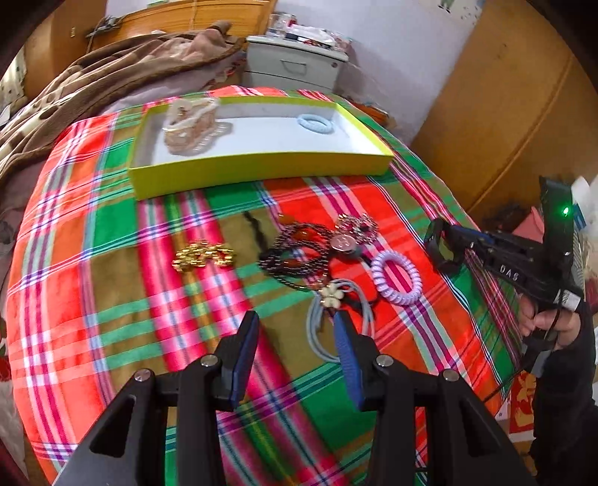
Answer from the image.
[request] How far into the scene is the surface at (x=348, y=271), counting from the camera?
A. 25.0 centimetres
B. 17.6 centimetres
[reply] B
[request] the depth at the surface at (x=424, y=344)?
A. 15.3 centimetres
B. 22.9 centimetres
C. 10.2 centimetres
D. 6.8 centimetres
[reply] A
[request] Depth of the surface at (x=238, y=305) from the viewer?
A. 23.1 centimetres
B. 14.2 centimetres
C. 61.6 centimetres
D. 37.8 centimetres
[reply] B
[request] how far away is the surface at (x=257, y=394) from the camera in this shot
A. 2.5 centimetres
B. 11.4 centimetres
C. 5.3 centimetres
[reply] B
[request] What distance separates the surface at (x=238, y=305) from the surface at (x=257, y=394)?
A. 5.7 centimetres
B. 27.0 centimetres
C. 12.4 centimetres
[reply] A
